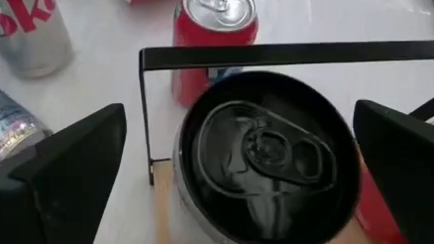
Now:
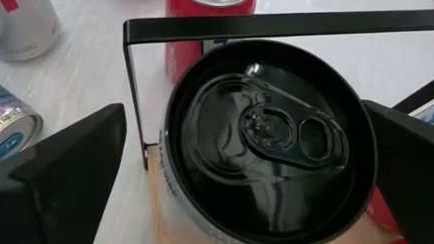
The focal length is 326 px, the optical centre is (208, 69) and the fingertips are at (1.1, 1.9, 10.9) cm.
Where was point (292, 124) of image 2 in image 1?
[288, 146]
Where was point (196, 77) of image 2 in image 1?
[205, 104]
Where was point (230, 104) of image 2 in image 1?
[234, 127]
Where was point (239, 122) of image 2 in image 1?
[242, 143]
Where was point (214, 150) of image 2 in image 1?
[219, 167]
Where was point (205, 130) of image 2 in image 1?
[212, 150]
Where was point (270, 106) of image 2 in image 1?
[269, 130]
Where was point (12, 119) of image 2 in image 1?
[26, 134]
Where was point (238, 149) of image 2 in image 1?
[240, 167]
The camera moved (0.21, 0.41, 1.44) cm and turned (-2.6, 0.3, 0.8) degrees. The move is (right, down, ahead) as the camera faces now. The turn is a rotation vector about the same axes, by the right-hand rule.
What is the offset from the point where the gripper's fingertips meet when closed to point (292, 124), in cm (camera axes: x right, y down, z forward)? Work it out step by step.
In image 1: (288, 146)
Lens distortion: small
Without the rotation = (288, 146) rotated by (2.6, -0.3, -0.8) degrees = (286, 129)
Parallax in x = 286 - 292 = -6 px, too small to triangulate
Depth by eye ≈ 9.2 cm
Right of the camera = (x - centre x) × depth / focal length = (292 - 208) × 9.2 / 326 = 2.4 cm
Down from the camera = (y - centre y) × depth / focal length = (124 - 69) × 9.2 / 326 = 1.6 cm
Offset = (right, down, depth) - fingertips = (2.4, 1.6, 9.2) - (1.1, 1.9, 10.9) = (1.3, -0.3, -1.7) cm
Is that point where the fingertips would close? yes
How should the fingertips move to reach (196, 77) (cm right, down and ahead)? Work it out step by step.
In image 1: (205, 104)
Lens distortion: small
Without the rotation = (205, 104) rotated by (2.6, -0.3, -0.8) degrees = (204, 89)
Parallax in y = 89 - 77 = 12 px
Pixels from centre = 89 - 69 = 20 px
Depth = (focal length × move down - pixels from centre × move ahead) / parallax = (326 × 0.41 - 20 × 1.44) / 12 = (133.66 - 28.8) / 12 = 104.86 / 12 = 8.7 cm
Right of the camera = (x - centre x) × depth / focal length = (196 - 208) × 8.7 / 326 = -0.3 cm
Down from the camera = (y - centre y) × depth / focal length = (77 - 69) × 8.7 / 326 = 0.2 cm
Offset = (right, down, depth) - fingertips = (-0.3, 0.2, 8.7) - (1.1, 1.9, 10.9) = (-1.4, -1.7, -2.2) cm
Is that point where the fingertips would close? no
